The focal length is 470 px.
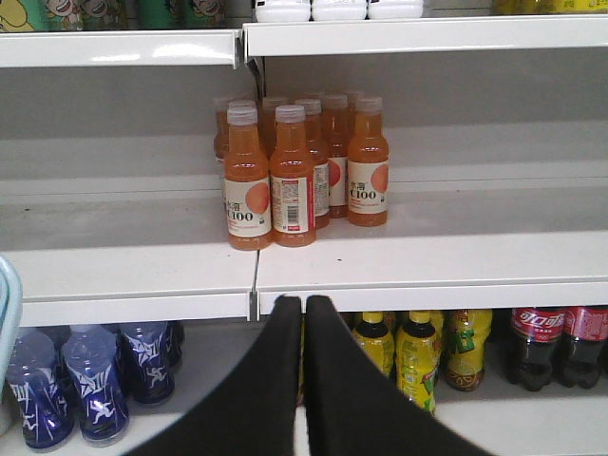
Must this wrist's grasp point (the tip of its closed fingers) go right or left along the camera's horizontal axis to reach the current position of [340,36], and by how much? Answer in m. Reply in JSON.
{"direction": "right", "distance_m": 0.038}

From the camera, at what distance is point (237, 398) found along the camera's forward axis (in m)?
0.07

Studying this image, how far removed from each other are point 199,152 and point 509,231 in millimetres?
538

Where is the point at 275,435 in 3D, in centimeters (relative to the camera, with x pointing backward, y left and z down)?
(-6.1, 0.3, 2.9)

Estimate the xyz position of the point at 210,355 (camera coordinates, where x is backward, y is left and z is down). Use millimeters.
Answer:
(-917, 176, 275)

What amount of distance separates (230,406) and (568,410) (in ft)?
2.87

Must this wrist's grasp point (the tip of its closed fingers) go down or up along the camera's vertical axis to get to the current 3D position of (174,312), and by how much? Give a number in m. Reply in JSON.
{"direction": "down", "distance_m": 0.089}

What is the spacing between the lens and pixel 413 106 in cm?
84.0

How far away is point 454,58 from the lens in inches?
31.83

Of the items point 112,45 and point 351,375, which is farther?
point 112,45

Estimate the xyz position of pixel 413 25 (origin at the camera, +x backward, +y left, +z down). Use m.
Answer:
(-0.451, -0.108, -0.182)

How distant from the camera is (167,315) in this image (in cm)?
56.9

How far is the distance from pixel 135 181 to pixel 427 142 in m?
0.54

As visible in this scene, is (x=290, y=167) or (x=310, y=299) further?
(x=290, y=167)

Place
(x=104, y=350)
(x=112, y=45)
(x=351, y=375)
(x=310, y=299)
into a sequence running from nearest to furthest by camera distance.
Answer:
1. (x=351, y=375)
2. (x=310, y=299)
3. (x=112, y=45)
4. (x=104, y=350)

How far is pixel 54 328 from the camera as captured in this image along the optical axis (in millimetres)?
711

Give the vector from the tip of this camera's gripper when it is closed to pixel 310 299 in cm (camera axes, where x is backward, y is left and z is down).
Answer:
(0.9, -0.2, -1.0)

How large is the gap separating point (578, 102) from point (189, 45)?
2.338ft

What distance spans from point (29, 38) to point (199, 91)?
385 millimetres

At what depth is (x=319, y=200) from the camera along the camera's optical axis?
28.10 inches

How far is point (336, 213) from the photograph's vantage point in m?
0.77

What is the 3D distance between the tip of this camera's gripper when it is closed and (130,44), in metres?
0.42

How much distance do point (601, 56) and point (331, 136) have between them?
1.641 feet

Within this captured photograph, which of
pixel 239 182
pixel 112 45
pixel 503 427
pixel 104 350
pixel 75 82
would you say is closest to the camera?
pixel 112 45

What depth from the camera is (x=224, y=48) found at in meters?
0.46

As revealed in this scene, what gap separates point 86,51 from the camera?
45.4 cm

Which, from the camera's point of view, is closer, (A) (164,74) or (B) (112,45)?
(B) (112,45)
